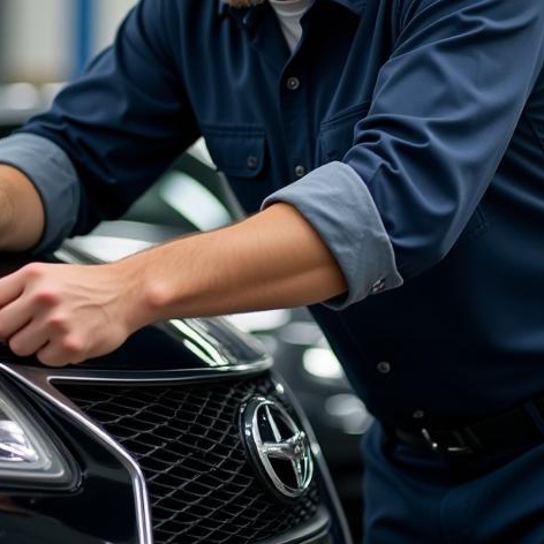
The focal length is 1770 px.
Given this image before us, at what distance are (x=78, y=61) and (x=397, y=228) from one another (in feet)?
31.3

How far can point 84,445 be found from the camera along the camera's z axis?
1595 mm

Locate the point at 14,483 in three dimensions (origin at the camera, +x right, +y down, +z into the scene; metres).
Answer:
(-0.22, 0.18, 1.52)

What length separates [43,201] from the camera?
6.75ft

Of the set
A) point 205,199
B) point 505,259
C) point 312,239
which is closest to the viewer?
point 312,239

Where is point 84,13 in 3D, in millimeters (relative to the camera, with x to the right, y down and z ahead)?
(-1177, -1627, 11057)

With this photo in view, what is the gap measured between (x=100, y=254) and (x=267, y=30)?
1923mm

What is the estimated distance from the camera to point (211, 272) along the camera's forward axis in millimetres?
1523

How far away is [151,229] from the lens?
159 inches

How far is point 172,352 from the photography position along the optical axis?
1.84m

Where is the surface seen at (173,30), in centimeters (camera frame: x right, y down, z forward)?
(-12, -29, 214)

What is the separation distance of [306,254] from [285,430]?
477 millimetres

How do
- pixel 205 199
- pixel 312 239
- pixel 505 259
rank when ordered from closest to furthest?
pixel 312 239 → pixel 505 259 → pixel 205 199

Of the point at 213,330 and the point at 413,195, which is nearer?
the point at 413,195

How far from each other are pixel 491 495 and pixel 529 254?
278 mm

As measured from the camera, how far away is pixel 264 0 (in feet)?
6.21

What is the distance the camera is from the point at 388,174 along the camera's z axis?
1588 mm

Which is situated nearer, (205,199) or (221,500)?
(221,500)

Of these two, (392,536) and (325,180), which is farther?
(392,536)

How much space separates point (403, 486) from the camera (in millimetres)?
2087

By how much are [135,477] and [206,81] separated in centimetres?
63

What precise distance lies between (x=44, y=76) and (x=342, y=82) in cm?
1603

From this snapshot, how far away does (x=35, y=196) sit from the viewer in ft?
6.72
